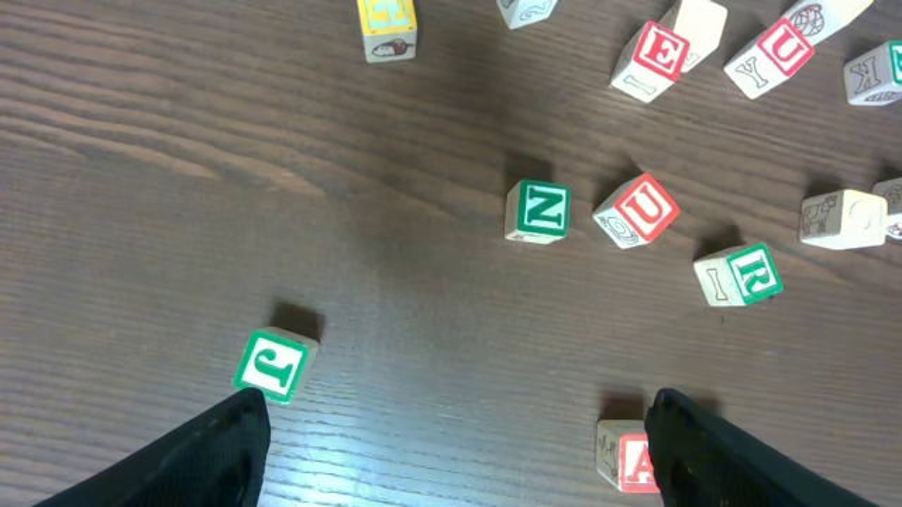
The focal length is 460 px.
**Horizontally speaking, is the block at [634, 216] right of the tool tip? Format: JSON**
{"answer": true}

**How far ahead, along the approach direction, is the block at [634, 216] from the gripper fingers? Measure in m. Format: JSON**
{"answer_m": 0.169}

**Robot, how far forward along the approach axis is the green-marked cube at [537, 211] from your fingertips? Measure in m. Format: JSON**
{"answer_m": 0.164}

**Does reaching the green-marked cube at [537, 211] mean moving the hand left or right? Format: JSON**
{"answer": "right"}

